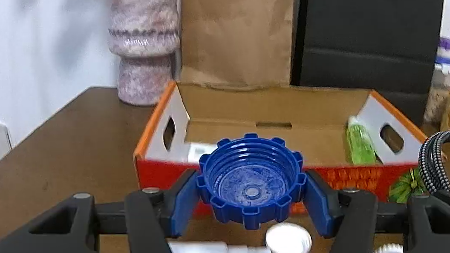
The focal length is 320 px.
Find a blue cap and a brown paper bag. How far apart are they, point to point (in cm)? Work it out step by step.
Blue cap: at (250, 179), depth: about 15.6 cm
Brown paper bag: at (236, 18), depth: about 55.1 cm
Difference across the image: about 18.4 cm
Depth difference = 55.1 - 15.6 = 39.5 cm
Distance = sqrt(difference across the image^2 + depth difference^2) = sqrt(18.4^2 + 39.5^2) = 43.6 cm
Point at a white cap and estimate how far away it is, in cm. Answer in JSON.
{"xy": [288, 241], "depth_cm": 26.4}
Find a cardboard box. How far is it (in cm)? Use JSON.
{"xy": [191, 116], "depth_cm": 50.6}
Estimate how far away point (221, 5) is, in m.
0.550
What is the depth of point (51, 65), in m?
0.656
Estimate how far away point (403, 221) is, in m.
0.093
